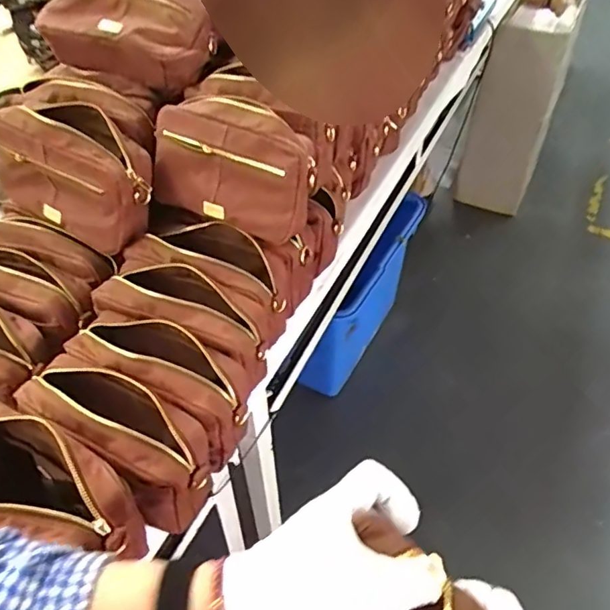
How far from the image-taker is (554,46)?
1.66 meters

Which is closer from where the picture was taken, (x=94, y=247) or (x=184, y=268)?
(x=184, y=268)

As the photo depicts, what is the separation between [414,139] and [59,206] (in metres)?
0.67

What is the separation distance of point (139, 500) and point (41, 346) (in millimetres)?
203

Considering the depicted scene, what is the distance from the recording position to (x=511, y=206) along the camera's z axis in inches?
82.51

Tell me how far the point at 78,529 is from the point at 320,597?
0.709 ft

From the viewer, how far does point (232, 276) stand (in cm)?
58.6

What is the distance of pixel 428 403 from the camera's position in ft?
5.68

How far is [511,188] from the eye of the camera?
2031 mm

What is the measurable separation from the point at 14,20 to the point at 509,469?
1755 mm

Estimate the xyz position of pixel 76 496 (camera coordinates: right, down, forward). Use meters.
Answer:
(-0.196, 0.164, 0.458)

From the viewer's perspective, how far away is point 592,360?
5.370 ft

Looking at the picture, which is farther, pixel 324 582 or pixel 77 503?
pixel 77 503

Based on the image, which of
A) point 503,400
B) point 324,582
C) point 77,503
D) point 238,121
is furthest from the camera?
point 503,400

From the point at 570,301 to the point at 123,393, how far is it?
1.65 m

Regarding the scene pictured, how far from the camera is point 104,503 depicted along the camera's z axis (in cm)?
43.2

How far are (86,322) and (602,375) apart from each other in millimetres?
1531

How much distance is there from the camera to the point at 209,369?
0.55 m

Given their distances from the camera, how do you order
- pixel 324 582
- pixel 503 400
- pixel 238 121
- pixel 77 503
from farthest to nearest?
pixel 503 400 > pixel 238 121 > pixel 77 503 > pixel 324 582

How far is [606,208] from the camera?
211.8 centimetres

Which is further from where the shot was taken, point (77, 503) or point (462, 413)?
point (462, 413)

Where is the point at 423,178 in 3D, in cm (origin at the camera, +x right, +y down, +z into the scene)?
(47.5, -50.7, 213.6)

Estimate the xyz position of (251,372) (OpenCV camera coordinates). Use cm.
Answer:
(-5.6, 7.1, 56.3)
